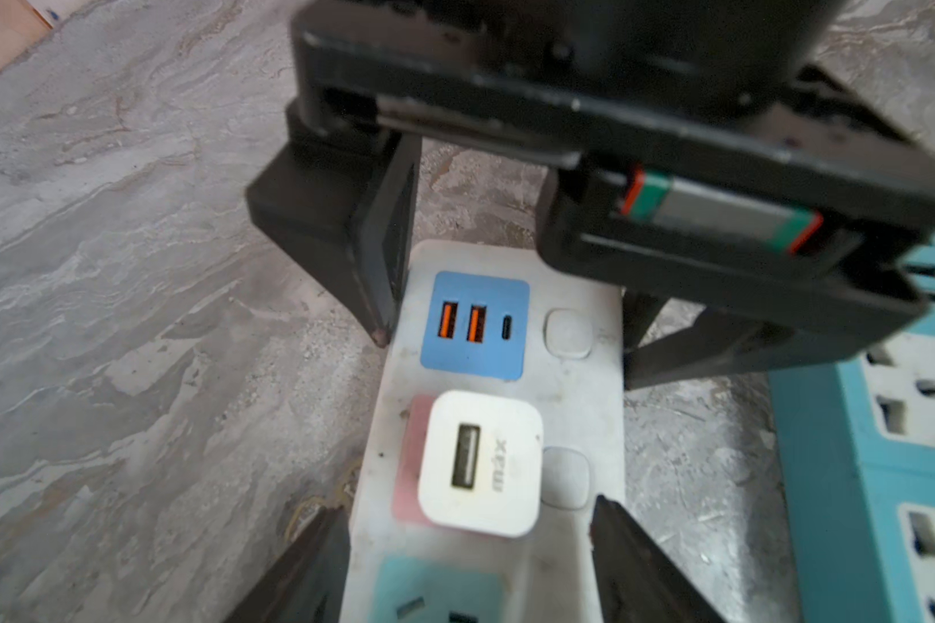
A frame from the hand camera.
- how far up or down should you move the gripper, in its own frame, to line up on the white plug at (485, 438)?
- Up: 20 millimetres
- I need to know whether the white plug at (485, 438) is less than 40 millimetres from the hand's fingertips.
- Yes
